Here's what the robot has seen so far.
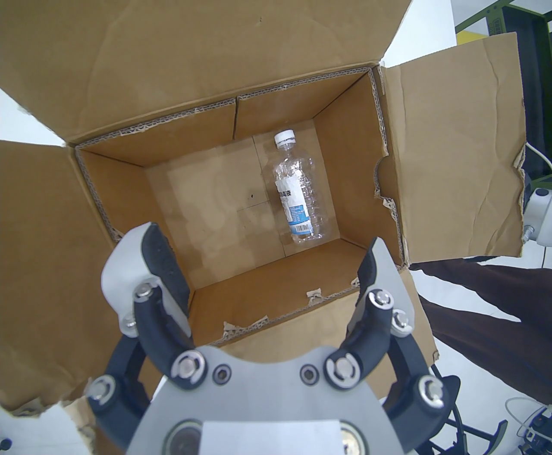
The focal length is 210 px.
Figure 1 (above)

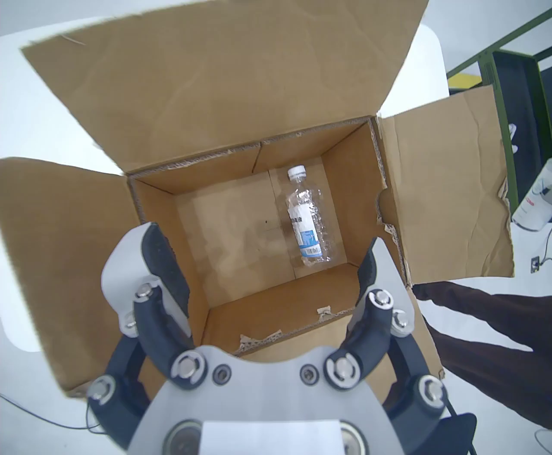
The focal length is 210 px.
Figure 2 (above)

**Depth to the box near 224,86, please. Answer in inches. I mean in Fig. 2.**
Estimated at 6.7 inches.

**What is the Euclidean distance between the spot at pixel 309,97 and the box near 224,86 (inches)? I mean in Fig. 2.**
3.4 inches or so.

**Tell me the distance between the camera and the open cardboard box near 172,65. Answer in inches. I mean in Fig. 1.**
5.6 inches.

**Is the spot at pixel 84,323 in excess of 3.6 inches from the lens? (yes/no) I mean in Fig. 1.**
yes

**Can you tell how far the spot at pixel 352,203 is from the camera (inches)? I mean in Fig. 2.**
Around 13.8 inches.

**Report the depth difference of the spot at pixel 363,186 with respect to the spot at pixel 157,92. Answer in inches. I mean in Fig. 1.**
4.9 inches more distance.

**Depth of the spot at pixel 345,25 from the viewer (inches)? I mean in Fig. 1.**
That's 6.1 inches.

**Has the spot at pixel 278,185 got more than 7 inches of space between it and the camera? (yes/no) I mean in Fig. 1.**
yes

